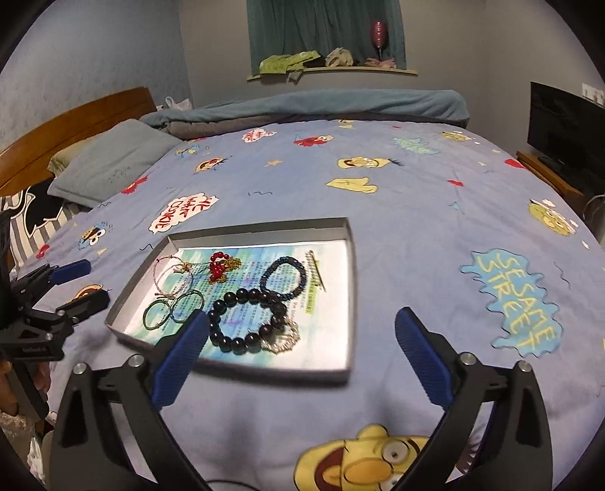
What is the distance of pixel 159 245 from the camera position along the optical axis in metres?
0.33

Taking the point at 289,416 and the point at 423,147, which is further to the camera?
the point at 423,147

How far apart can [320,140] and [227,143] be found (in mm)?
403

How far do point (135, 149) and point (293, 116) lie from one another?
79.7 centimetres

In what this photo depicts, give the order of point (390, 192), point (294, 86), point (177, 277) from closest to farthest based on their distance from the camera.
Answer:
point (177, 277), point (390, 192), point (294, 86)

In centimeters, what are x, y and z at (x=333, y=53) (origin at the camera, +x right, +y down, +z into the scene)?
(33.6, -194.0, 170.9)

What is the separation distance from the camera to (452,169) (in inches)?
17.64

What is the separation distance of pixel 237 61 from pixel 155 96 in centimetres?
85.9

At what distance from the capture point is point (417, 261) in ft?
0.84

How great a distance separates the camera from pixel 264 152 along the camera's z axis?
69.8 centimetres

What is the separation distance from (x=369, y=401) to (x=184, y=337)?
144mm

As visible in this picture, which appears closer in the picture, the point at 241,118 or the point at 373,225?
the point at 373,225

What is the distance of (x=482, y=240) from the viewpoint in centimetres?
25.8

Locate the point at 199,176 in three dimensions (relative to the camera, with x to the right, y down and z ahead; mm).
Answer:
(-296, -211, 624)

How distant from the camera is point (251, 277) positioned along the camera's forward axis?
11.05 inches

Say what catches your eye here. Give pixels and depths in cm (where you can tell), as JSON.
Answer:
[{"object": "black bead bracelet", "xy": [245, 320]}, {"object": "pillow", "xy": [114, 162], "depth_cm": 71.5}, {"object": "wooden headboard", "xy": [76, 121]}, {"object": "pink cord bracelet", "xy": [172, 277]}, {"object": "dark blue beaded bracelet", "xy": [285, 277]}, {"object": "hair clip", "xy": [315, 270], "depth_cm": 26.9}]

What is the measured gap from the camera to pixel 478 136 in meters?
0.70

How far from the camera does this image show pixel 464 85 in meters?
1.41
